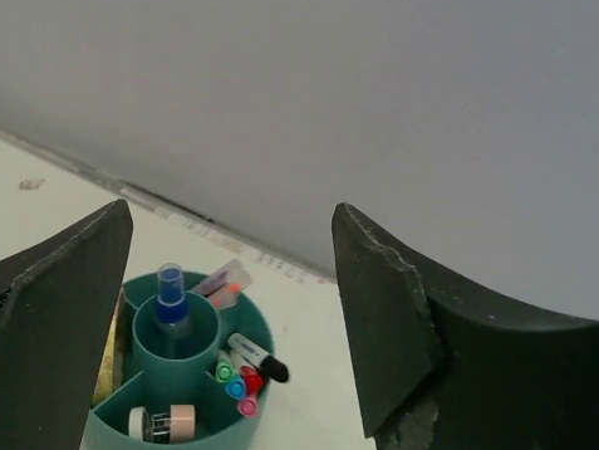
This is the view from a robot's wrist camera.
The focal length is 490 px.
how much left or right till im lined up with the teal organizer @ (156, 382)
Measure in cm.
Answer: Left: 6.0 cm.
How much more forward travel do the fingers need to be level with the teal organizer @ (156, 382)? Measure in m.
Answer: 0.014 m.
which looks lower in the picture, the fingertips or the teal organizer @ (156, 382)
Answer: The teal organizer @ (156, 382).
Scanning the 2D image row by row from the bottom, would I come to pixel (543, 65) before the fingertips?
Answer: No.
